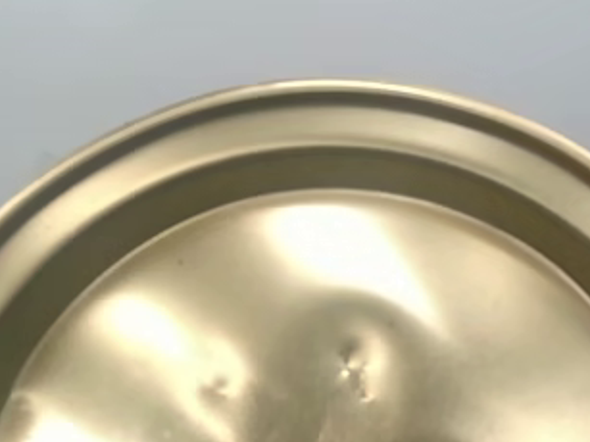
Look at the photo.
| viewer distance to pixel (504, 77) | 52.9 centimeters |
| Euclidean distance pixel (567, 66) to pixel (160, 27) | 28.7 centimeters |
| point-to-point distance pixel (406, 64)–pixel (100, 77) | 19.4 centimeters |
